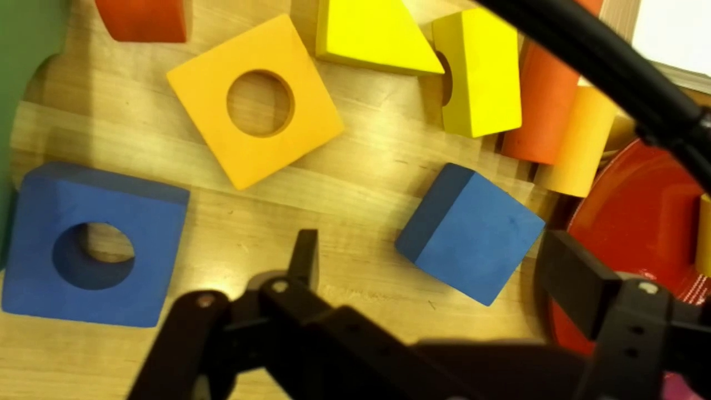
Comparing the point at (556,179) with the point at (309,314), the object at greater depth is the point at (556,179).
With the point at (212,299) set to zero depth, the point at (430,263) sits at 17cm.
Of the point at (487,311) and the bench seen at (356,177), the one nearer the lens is the bench seen at (356,177).
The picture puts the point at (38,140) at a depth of 23cm.
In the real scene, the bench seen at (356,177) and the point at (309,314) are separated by 20cm, point to point.
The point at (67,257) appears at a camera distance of 23cm.
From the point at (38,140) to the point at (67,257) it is 7cm.
